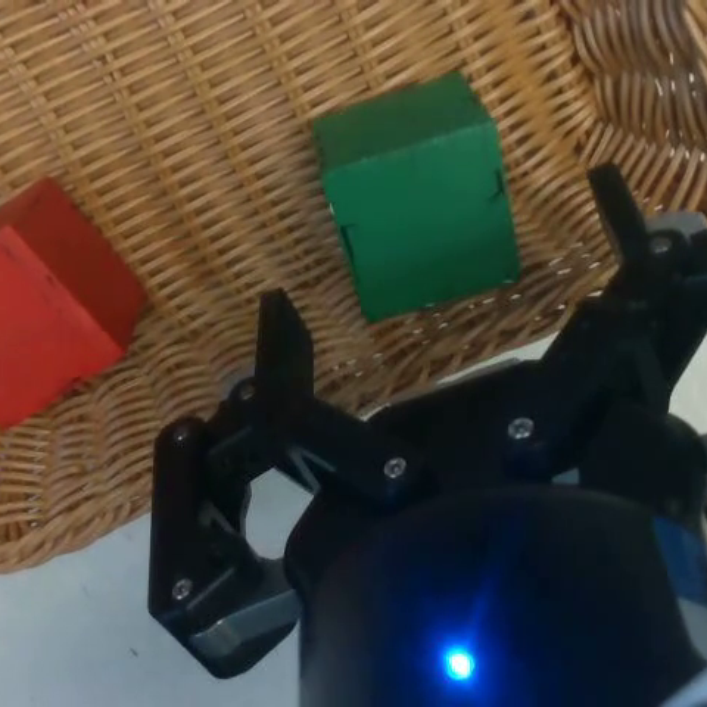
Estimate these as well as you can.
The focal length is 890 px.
Input: If the image were spun a whole turn in its own plane, would the red block @ x=21, y=302 lie to the left or right of the green block @ x=420, y=196?
(1) right
(2) left
Output: (2) left
Input: If you tore the picture into two strips with a vertical tear separating the red block @ x=21, y=302 from the green block @ x=420, y=196, which strip would the red block @ x=21, y=302 be on, the left or right strip?
(1) left
(2) right
Output: (1) left
